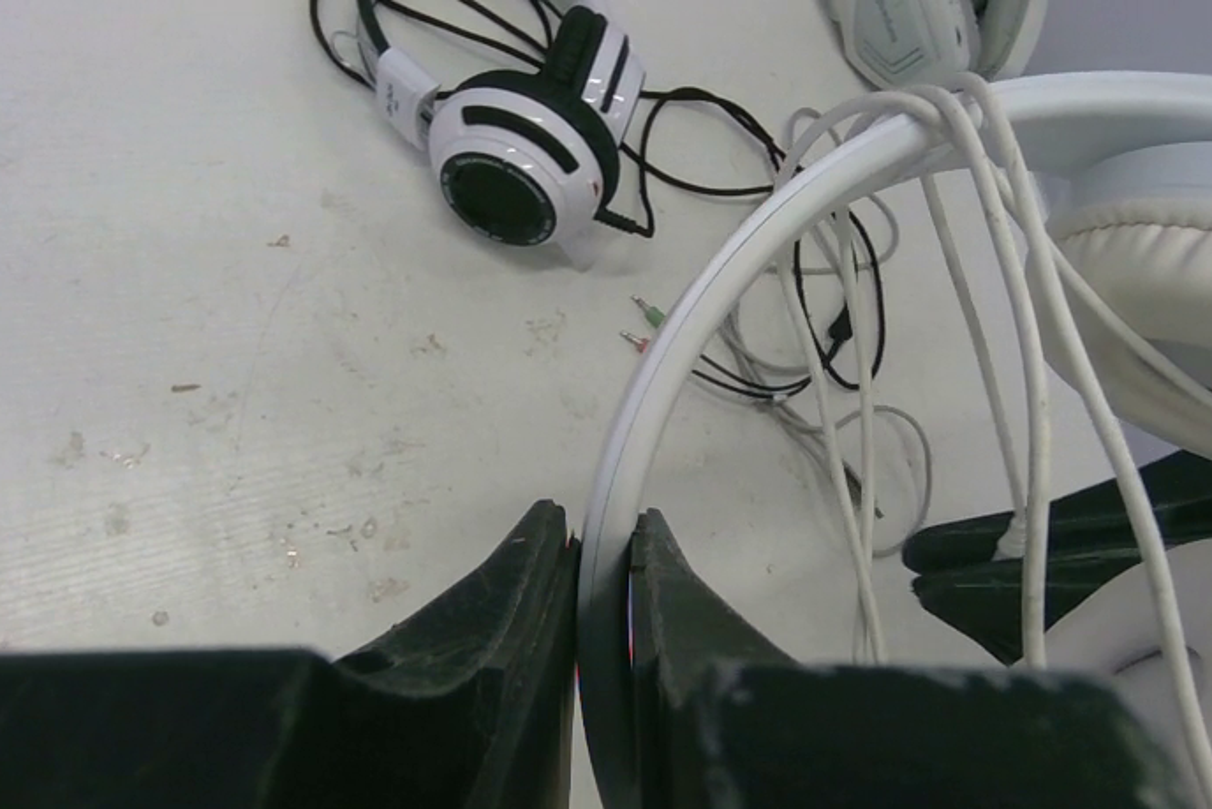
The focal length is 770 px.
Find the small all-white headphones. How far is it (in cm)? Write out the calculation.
Location: (915, 43)
Edge pixels: (842, 44), (1034, 44)
Apparent size = 1034 - 842 = 192 px
True size ≈ 15.0 cm
Depth = focal length × true size / apparent size = 770 × 15.0 / 192 = 60.2 cm
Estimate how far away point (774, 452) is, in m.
0.511
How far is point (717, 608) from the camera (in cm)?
9.2
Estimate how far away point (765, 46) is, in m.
0.590
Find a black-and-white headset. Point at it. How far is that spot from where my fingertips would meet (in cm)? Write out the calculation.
Where the fingertips would meet: pixel (602, 519), depth ≈ 14.9 cm
Black-and-white headset: pixel (520, 136), depth ≈ 38.0 cm
Forward = object depth - fingertip depth = 38.0 - 14.9 = 23.1 cm
Right of the fingertips ≈ -4.9 cm
Down from the fingertips ≈ -16.5 cm
Total distance = √(forward² + right² + down²) = √(23.1² + (-4.9)² + (-16.5)²) = 28.8 cm
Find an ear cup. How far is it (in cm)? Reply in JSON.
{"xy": [557, 97], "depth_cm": 38.2}
